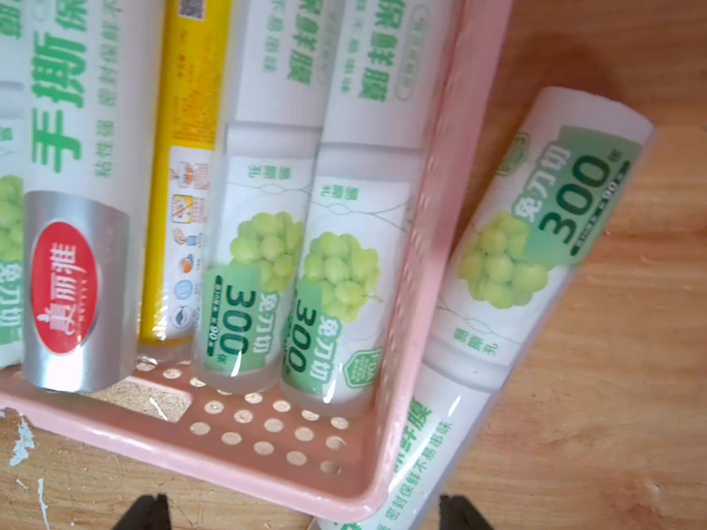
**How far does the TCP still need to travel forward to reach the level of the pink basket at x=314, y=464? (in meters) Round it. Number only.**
0.07

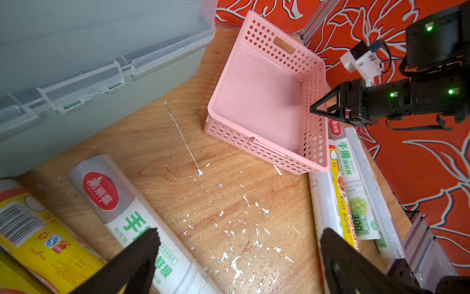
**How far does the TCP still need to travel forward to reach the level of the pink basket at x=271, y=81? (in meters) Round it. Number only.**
0.43

